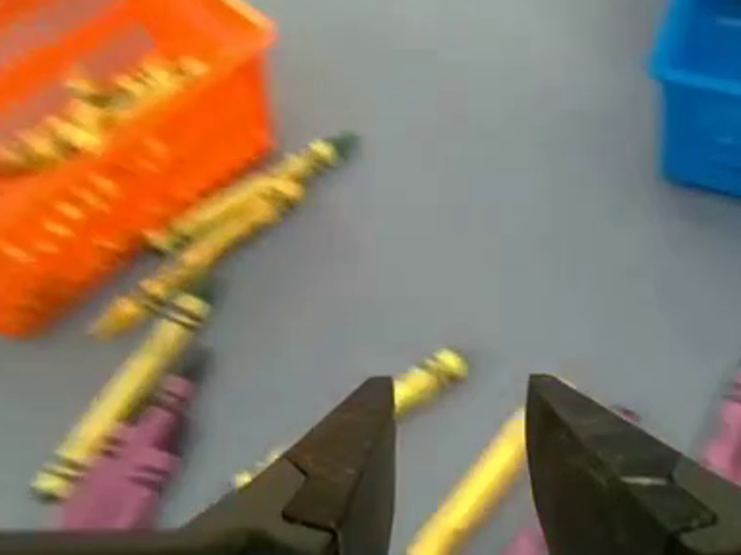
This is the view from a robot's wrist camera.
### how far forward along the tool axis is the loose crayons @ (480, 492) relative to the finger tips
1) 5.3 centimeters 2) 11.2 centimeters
1) 5.3 centimeters

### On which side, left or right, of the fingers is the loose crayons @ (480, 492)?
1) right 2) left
1) right

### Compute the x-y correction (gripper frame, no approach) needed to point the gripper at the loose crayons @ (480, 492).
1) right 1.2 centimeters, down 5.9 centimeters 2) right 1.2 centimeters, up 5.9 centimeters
1) right 1.2 centimeters, down 5.9 centimeters

